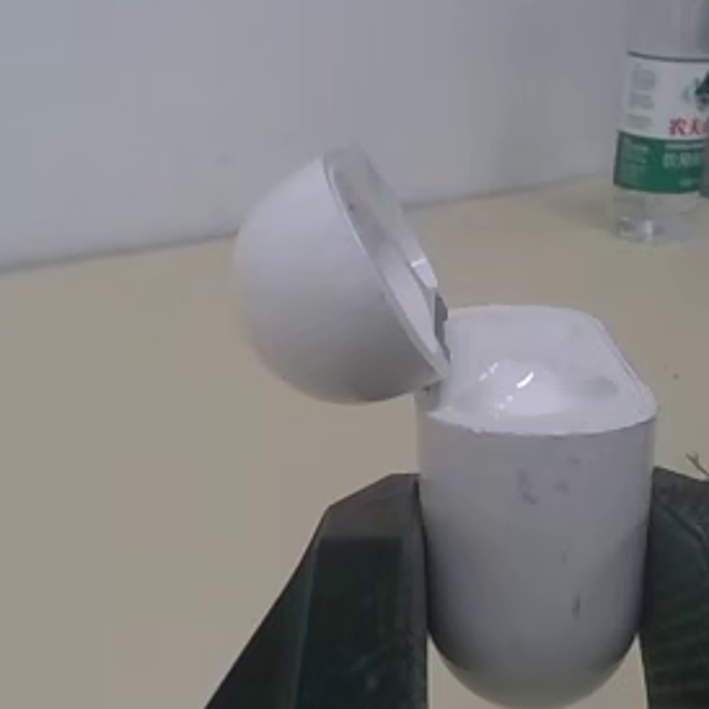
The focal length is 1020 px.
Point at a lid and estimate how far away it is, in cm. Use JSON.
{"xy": [340, 304], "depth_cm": 7.8}
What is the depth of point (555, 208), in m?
0.784
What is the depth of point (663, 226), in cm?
71.4
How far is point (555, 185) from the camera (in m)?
0.852
